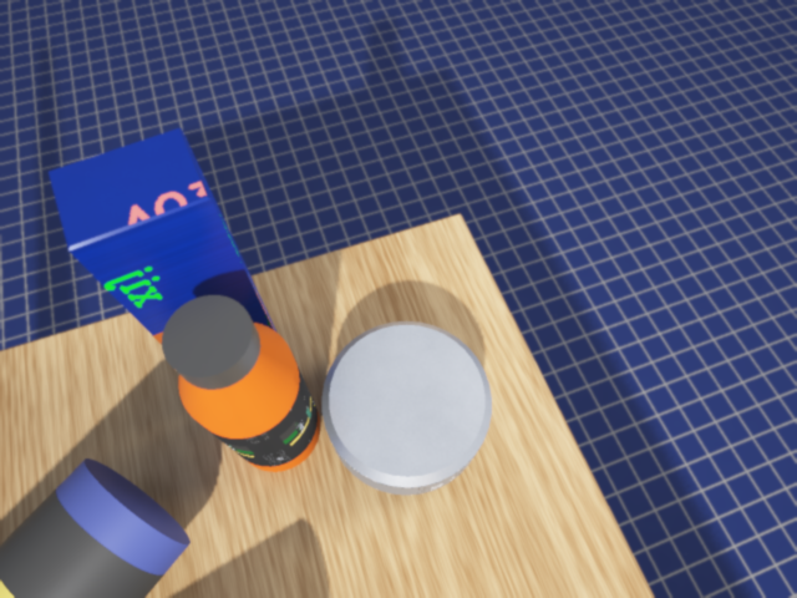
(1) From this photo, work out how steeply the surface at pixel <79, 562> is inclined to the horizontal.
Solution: 21 degrees
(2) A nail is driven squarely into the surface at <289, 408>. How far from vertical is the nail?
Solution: 90 degrees
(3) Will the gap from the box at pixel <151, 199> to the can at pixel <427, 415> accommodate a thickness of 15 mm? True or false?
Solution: true
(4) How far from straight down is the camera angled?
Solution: 27 degrees
